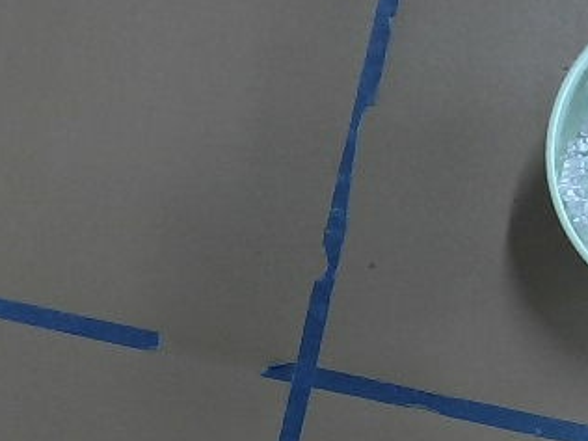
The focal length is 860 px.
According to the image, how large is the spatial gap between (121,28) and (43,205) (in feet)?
0.311

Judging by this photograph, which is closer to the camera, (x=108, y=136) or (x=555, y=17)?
(x=555, y=17)

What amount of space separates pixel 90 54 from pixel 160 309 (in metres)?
0.131

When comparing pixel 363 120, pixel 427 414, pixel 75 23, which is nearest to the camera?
pixel 427 414

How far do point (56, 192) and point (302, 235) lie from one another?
0.123m

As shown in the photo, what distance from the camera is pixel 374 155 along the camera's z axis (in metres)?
0.415

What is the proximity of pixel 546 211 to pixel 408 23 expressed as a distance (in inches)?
4.42

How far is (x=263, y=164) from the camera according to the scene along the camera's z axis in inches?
16.73

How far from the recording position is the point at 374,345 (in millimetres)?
401

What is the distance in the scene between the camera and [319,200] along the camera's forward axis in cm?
41.7

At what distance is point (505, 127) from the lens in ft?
1.327

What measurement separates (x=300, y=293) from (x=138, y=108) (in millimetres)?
121

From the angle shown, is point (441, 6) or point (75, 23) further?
point (75, 23)

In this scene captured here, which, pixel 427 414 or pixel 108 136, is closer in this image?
pixel 427 414

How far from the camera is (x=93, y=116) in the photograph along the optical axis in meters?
0.445

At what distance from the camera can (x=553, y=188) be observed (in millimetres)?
339

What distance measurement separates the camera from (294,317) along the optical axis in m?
0.410

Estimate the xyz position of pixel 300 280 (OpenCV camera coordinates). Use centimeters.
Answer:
(0.3, 2.8, 41.3)

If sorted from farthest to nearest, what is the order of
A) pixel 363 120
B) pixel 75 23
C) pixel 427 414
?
pixel 75 23
pixel 363 120
pixel 427 414

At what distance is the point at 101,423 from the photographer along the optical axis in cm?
42.1

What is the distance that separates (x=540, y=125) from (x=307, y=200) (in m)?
0.116

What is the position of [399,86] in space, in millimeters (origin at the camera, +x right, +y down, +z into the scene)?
(51, -64, 417)

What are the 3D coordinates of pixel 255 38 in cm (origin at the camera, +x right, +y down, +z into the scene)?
(-1.7, -8.8, 43.5)
